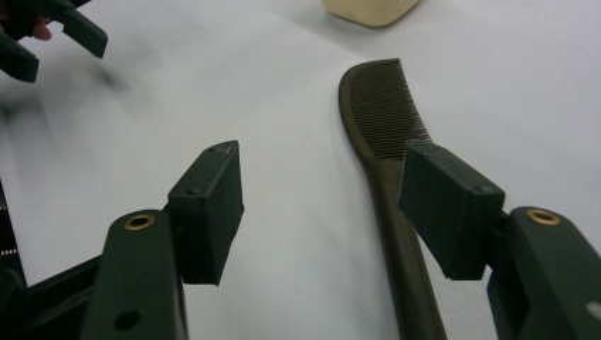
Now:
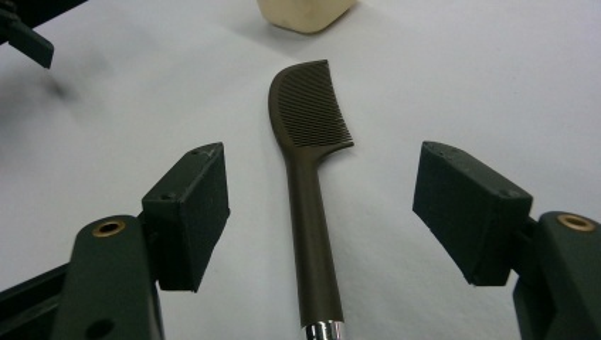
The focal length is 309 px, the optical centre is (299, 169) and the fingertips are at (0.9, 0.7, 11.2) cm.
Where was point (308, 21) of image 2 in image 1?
[376, 14]
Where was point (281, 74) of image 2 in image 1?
[350, 73]
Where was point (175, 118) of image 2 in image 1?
[234, 115]
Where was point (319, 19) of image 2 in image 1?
[388, 12]
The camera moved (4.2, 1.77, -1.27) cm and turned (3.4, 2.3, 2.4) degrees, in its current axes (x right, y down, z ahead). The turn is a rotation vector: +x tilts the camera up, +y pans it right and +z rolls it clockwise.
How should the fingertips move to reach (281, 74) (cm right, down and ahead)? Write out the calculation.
In image 1: (350, 73)
Lens distortion: small
With the camera's turn undone = (350, 73) rotated by (-3.4, -2.3, -2.4) degrees = (333, 91)
Disparity in x = 333 − 281 = 52 px
Pixels from centre = 333 − 299 = 34 px
Depth = (focal length × move right − pixels from centre × move ahead) / disparity = (309 × 4.2 − 34 × (-1.27)) / 52 = (1297.8 − (-43.18)) / 52 = 1340.98 / 52 = 25.8 cm
Right of the camera = (x − centre x) × depth / focal length = (281 − 299) × 25.8 / 309 = -1.5 cm
Down from the camera = (y − centre y) × depth / focal length = (74 − 169) × 25.8 / 309 = -7.9 cm
From the fingertips = (right, down, depth) − fingertips = (-1.5, -7.9, 25.8) − (0.9, 0.7, 11.2) = (-2.4, -8.6, 14.6) cm
Between the fingers? no
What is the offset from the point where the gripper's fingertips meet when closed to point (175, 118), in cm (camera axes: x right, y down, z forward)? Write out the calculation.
In image 1: (234, 115)
Lens distortion: small
With the camera's turn undone = (234, 115) rotated by (-3.4, -2.3, -2.4) degrees = (220, 136)
Disparity in x = 220 − 175 = 45 px
Pixels from centre = 220 − 299 = -79 px
Depth = (focal length × move right − pixels from centre × move ahead) / disparity = (309 × 4.2 − (-79) × (-1.27)) / 45 = (1297.8 − 100.33) / 45 = 1197.47 / 45 = 26.6 cm
Right of the camera = (x − centre x) × depth / focal length = (175 − 299) × 26.6 / 309 = -10.7 cm
Down from the camera = (y − centre y) × depth / focal length = (118 − 169) × 26.6 / 309 = -4.4 cm
From the fingertips = (right, down, depth) − fingertips = (-10.7, -4.4, 26.6) − (0.9, 0.7, 11.2) = (-11.6, -5.1, 15.4) cm
Between the fingers? no
